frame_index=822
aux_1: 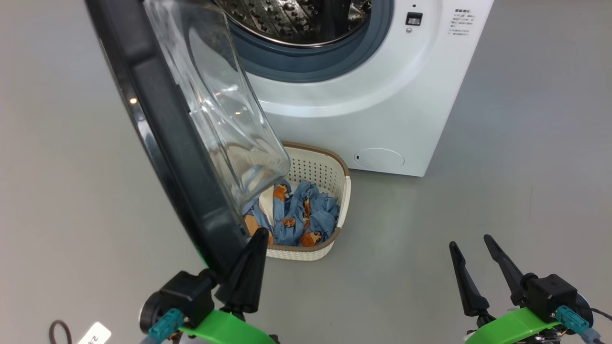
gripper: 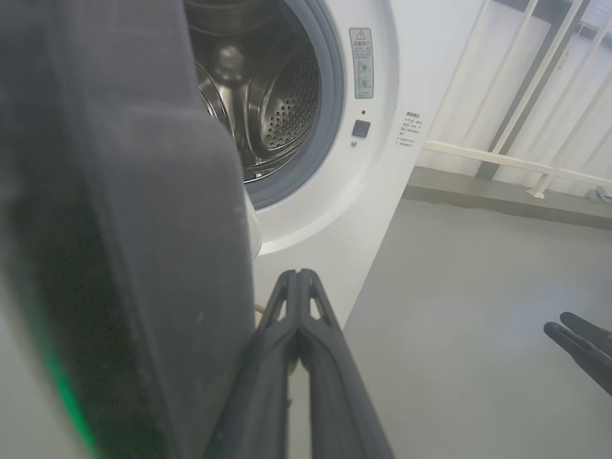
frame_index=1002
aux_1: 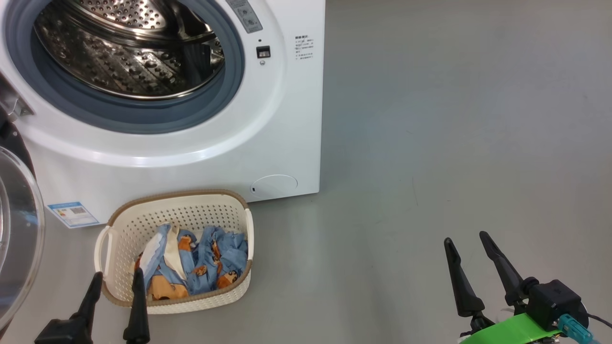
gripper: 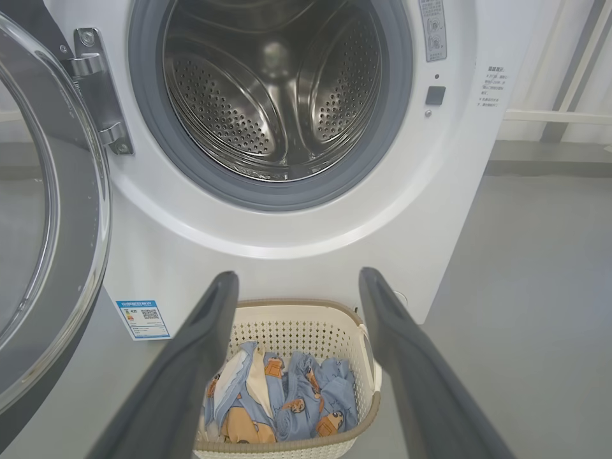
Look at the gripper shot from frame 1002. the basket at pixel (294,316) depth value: 1.8 feet.
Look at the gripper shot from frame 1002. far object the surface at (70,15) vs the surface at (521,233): The surface at (521,233).
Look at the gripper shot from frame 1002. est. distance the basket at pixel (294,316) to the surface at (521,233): 2.6 feet.
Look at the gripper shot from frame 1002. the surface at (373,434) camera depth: 1.6 feet.
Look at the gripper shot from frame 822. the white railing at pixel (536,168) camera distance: 4.7 feet.
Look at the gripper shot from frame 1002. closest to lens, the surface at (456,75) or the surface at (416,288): The surface at (456,75).
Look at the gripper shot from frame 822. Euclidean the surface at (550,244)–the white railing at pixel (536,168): 1.2 feet.
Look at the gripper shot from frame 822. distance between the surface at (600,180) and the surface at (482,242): 2.7 feet.
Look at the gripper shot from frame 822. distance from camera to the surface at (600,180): 4.7 feet.
